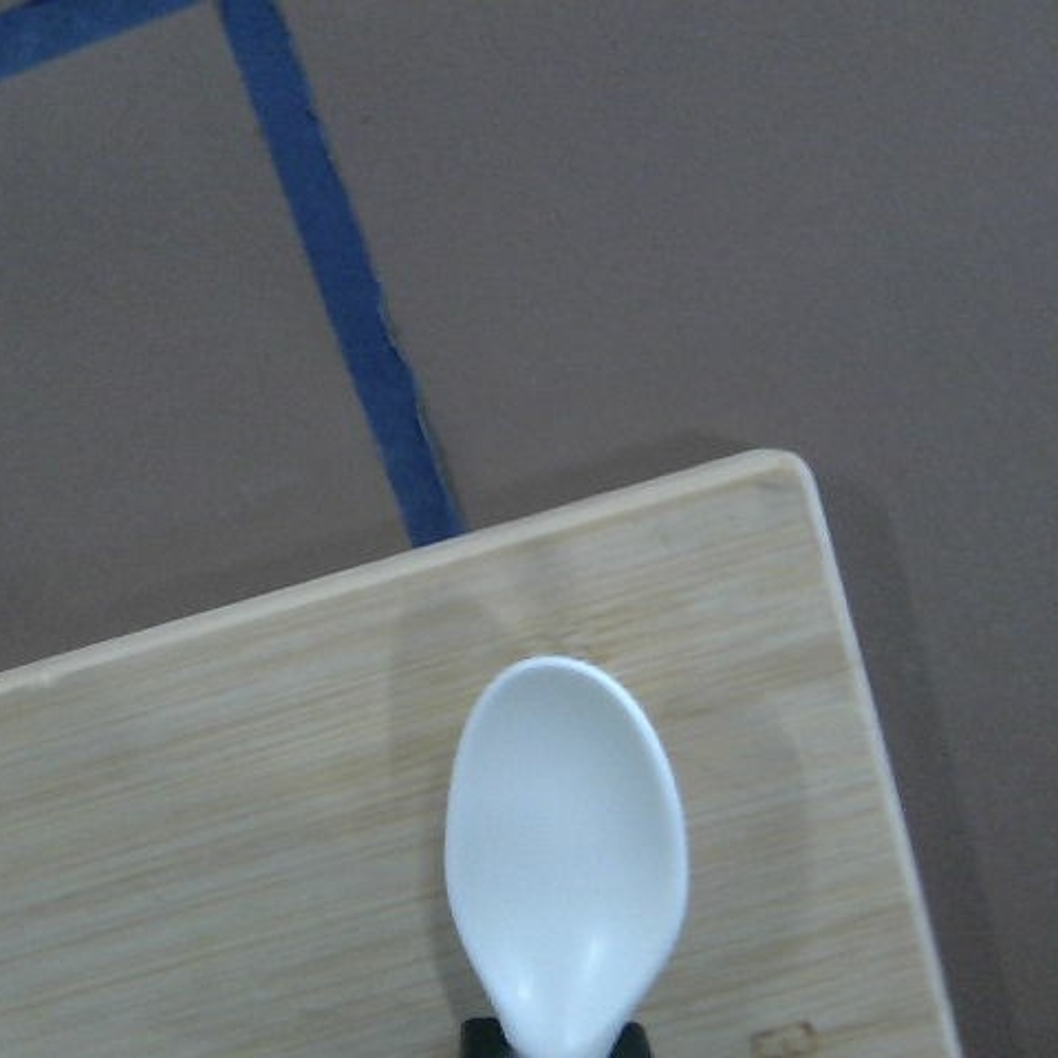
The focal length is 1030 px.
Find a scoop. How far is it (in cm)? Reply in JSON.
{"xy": [563, 832], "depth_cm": 14.2}
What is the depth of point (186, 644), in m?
0.156
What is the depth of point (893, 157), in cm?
16.4
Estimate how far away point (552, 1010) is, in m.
0.136
